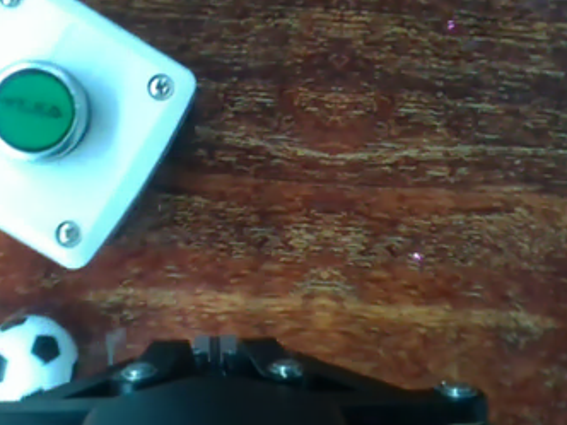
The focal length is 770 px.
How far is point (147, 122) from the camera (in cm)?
23.3
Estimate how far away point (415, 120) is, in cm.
31.3
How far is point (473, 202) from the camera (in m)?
0.313
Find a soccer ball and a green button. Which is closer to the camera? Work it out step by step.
Soccer ball: pixel (26, 362), depth ≈ 26.6 cm
Green button: pixel (29, 99), depth ≈ 21.9 cm
Comparison: 21.9 < 26.6
Answer: green button
